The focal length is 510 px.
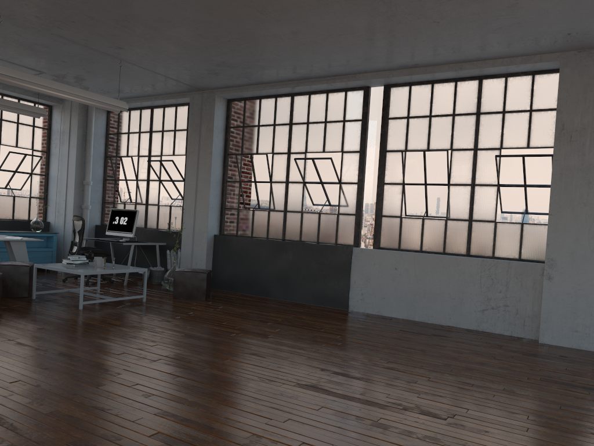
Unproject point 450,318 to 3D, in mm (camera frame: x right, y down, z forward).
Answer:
(1944, 1027, 6514)

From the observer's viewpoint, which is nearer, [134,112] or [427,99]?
[427,99]

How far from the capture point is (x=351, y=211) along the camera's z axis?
24.3ft

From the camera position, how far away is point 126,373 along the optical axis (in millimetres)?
3758

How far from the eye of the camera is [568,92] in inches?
224

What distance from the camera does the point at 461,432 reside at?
303cm

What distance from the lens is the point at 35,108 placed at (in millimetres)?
7850

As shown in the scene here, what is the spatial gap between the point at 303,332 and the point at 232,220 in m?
3.44

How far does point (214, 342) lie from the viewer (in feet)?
16.0

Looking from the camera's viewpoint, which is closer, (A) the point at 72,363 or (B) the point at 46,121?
(A) the point at 72,363

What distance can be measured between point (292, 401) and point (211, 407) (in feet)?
1.76

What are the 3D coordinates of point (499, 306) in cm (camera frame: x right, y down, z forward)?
(245, 84, 621)

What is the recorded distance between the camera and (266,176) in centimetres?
816

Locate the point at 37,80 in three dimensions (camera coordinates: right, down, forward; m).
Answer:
(-3.02, -1.83, 6.00)

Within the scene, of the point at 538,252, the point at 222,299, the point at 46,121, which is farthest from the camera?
the point at 46,121

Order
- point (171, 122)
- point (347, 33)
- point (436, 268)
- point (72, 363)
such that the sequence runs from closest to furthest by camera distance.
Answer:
point (72, 363) < point (347, 33) < point (436, 268) < point (171, 122)

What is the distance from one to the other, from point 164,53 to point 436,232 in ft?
13.9

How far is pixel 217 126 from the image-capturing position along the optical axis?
844 centimetres

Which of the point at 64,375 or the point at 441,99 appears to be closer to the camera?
the point at 64,375

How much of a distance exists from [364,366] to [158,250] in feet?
18.0

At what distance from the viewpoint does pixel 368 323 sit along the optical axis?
6310mm

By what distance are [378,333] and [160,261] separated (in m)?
4.82

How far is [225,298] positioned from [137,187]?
3.45m
